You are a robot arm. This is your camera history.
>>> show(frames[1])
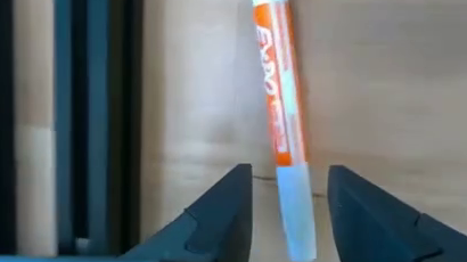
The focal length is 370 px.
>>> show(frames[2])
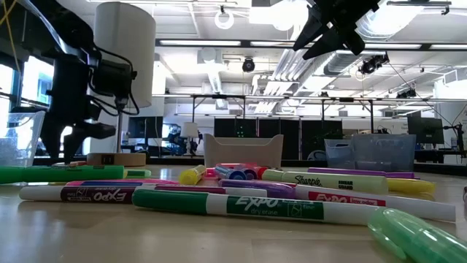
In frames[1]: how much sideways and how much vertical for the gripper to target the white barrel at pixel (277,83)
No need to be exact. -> 1 cm left / 3 cm up
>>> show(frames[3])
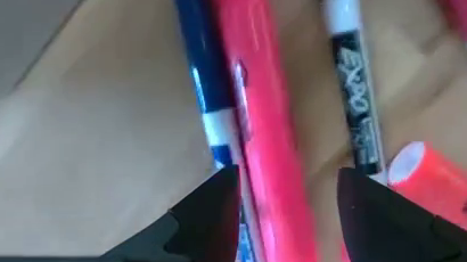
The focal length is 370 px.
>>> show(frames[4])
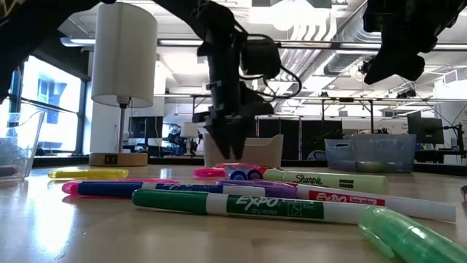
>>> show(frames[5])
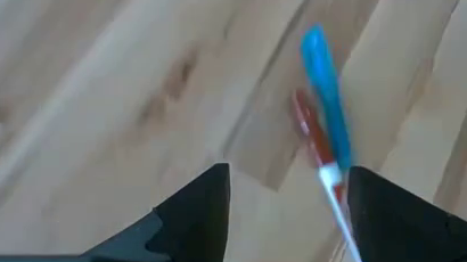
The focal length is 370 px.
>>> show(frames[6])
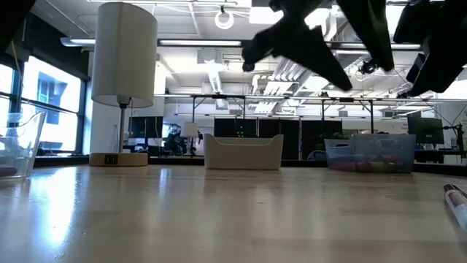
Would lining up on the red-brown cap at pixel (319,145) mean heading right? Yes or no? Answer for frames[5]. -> yes
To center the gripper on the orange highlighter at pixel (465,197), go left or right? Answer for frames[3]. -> right
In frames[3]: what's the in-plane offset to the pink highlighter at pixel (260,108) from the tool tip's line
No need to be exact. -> 1 cm left / 2 cm up
